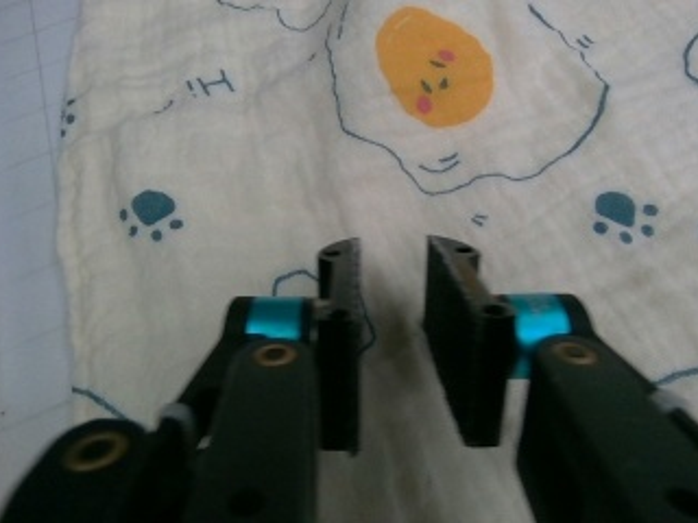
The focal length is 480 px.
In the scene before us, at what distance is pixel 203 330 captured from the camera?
115mm

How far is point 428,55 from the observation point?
146 mm

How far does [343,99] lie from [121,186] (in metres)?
0.070

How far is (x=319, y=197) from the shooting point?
0.128 m

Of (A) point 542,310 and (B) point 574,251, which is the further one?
(B) point 574,251

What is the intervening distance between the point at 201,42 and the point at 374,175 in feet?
0.265

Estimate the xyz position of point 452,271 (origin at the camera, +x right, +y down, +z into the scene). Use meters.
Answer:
(0.018, 0.002, 0.081)

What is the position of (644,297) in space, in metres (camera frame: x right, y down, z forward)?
(0.068, 0.008, 0.109)

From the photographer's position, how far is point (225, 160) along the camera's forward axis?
13.6cm

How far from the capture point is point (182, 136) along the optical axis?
14.1cm

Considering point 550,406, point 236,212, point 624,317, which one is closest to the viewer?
point 550,406

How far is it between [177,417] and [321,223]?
0.071 meters

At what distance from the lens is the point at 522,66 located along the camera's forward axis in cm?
14.1

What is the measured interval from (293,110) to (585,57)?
8.8cm

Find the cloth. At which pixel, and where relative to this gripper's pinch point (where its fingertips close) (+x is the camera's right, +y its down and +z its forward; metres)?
(265, 140), offset (-0.032, -0.042, 0.025)

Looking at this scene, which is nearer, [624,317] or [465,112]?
[624,317]

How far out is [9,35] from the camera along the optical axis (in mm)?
169

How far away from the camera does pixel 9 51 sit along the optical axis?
0.543 feet
